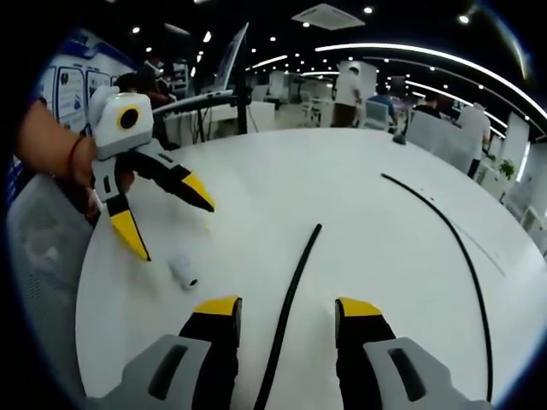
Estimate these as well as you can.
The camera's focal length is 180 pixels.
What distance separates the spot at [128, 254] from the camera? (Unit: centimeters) 15.9 cm.
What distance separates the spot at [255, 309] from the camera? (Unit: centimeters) 13.1 cm.
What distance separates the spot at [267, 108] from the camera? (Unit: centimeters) 166.6 cm.
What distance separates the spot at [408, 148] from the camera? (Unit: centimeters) 61.4 cm.
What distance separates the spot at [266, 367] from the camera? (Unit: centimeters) 9.3 cm.
